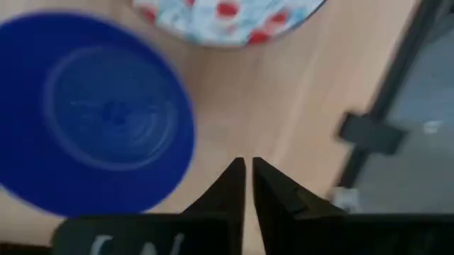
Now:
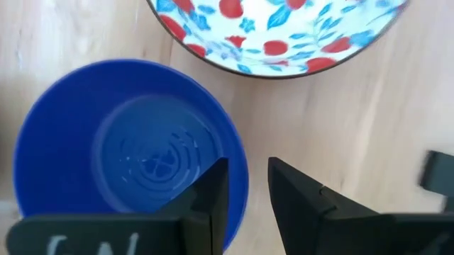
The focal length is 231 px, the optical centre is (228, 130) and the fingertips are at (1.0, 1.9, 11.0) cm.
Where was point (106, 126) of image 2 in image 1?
[55, 76]
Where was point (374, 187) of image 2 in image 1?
[302, 138]
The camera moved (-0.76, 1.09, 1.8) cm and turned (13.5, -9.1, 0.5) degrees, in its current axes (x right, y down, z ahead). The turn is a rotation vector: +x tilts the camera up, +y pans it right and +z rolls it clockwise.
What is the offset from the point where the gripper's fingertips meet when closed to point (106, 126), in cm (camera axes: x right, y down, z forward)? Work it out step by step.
Same point in image 1: (55, 76)
Lens distortion: small
Corrected for the turn = (55, 76) rotated by (-13.5, 9.1, -0.5) degrees = (110, 135)
Shift in y = 135 - 126 = 9 px, too small to triangulate
Estimated depth ~ 14.8 cm
Right of the camera = (x - centre x) * depth / focal length = (106 - 228) * 14.8 / 231 = -7.8 cm
Down from the camera = (y - centre y) * depth / focal length = (126 - 130) * 14.8 / 231 = -0.3 cm
From the fingertips = (right, down, depth) - fingertips = (-7.8, -0.3, 14.8) - (1.0, 1.9, 11.0) = (-8.8, -2.2, 3.8) cm
If I closed now, would that point be between the fingertips? no
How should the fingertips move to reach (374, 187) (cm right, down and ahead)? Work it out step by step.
Same point in image 1: (302, 138)
Lens distortion: small
Corrected for the turn = (302, 138) rotated by (-13.5, 9.1, -0.5) degrees = (349, 196)
Shift in x = 349 - 374 = -25 px
Pixels from centre = 349 - 228 = 121 px
Depth = (focal length * move right - pixels from centre * move ahead) / shift = (231 * (-0.76) - 121 * 1.8) / (-25) = (-175.56 - 217.8) / (-25) = -393.36 / (-25) = 15.7 cm
Right of the camera ~ 10.0 cm
Down from the camera ~ 4.0 cm
From the fingertips = (right, down, depth) - fingertips = (10.0, 4.0, 15.7) - (1.0, 1.9, 11.0) = (9.0, 2.1, 4.7) cm
If I closed now, would that point be between the fingertips? no
